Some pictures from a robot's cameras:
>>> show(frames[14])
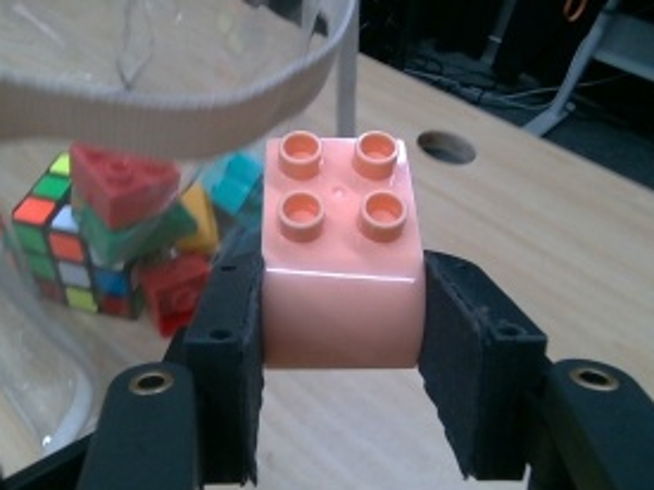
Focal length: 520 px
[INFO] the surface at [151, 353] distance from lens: 25.0 centimeters
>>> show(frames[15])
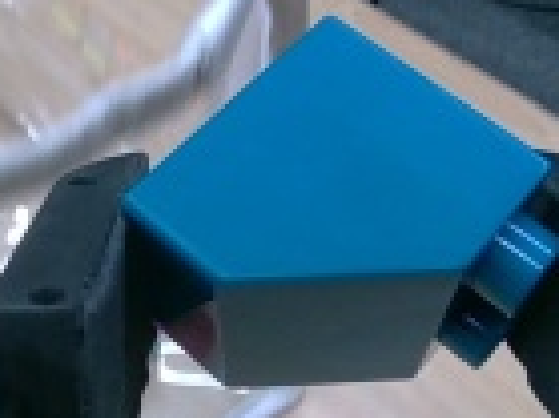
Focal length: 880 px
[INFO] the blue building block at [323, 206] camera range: 8.5 centimeters
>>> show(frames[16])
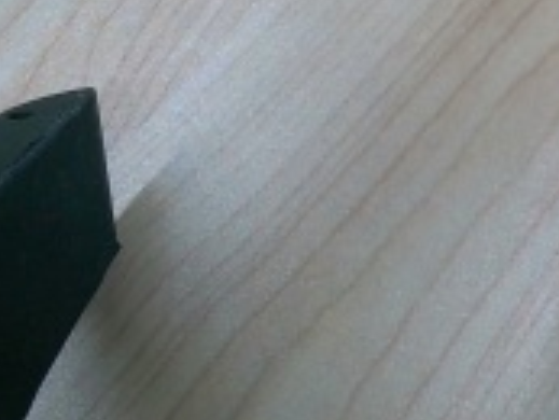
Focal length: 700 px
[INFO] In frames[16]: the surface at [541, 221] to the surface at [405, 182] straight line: 2.1 centimeters
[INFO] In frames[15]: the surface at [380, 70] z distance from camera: 9.4 centimeters
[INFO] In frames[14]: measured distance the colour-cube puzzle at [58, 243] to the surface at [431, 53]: 209.4 centimeters
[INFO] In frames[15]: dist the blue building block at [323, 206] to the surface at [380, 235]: 0.6 centimeters
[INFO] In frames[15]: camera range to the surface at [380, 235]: 8.4 centimeters
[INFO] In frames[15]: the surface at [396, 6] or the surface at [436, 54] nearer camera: the surface at [436, 54]
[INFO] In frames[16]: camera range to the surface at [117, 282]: 10.2 centimeters
